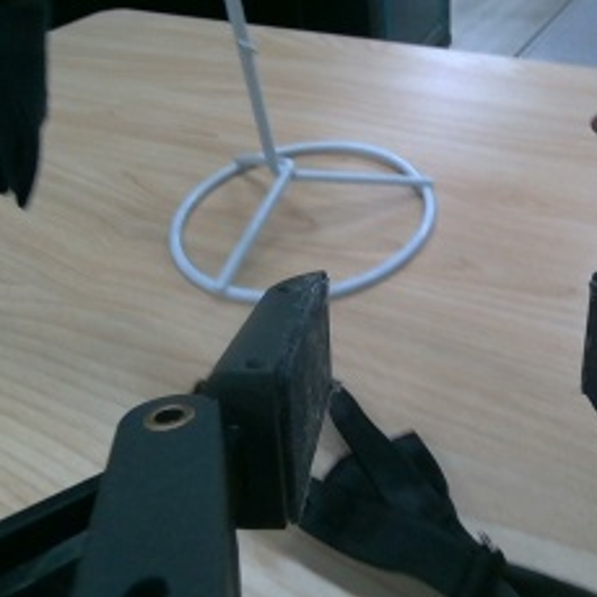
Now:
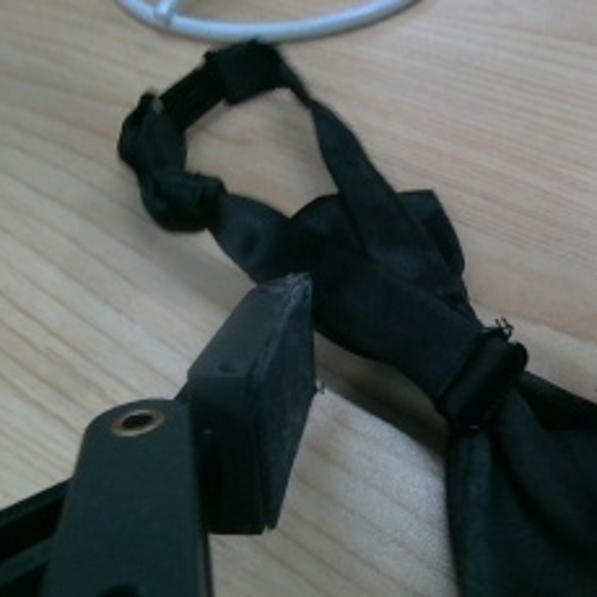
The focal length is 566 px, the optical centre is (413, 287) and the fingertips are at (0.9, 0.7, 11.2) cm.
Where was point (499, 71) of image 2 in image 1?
[472, 321]
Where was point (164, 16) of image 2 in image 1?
[221, 288]
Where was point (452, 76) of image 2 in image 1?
[437, 327]
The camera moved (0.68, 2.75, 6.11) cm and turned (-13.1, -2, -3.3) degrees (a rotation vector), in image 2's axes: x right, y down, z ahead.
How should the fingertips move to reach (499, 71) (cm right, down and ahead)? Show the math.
Match in image 1: (472, 321)
Lens distortion: small
With the camera's turn undone = (472, 321) rotated by (13.1, 2, 3.3) degrees = (495, 195)
Shift in y = 195 - 71 = 124 px
Pixels from centre = 195 - 287 = -92 px
Depth = (focal length * move down - pixels from centre * move ahead) / shift = (566 * 2.75 - (-92) * 6.11) / 124 = (1556.5 - (-562.12)) / 124 = 2118.62 / 124 = 17.1 cm
Right of the camera = (x - centre x) * depth / focal length = (499 - 413) * 17.1 / 566 = 2.6 cm
Down from the camera = (y - centre y) * depth / focal length = (71 - 287) * 17.1 / 566 = -6.5 cm
From the fingertips = (right, down, depth) - fingertips = (2.6, -6.5, 17.1) - (0.9, 0.7, 11.2) = (1.7, -7.2, 5.9) cm
Between the fingers? no
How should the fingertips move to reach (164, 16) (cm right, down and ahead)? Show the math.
Match in image 1: (221, 288)
Lens distortion: small
With the camera's turn undone = (221, 288) rotated by (13.1, 2, 3.3) degrees = (242, 146)
Shift in y = 146 - 16 = 130 px
Pixels from centre = 146 - 287 = -141 px
Depth = (focal length * move down - pixels from centre * move ahead) / shift = (566 * 2.75 - (-141) * 6.11) / 130 = (1556.5 - (-861.51)) / 130 = 2418.01 / 130 = 18.6 cm
Right of the camera ≈ -8.3 cm
Down from the camera ≈ -9.0 cm
From the fingertips = (right, down, depth) - fingertips = (-8.3, -9.0, 18.6) - (0.9, 0.7, 11.2) = (-9.2, -9.7, 7.4) cm
Between the fingers? no
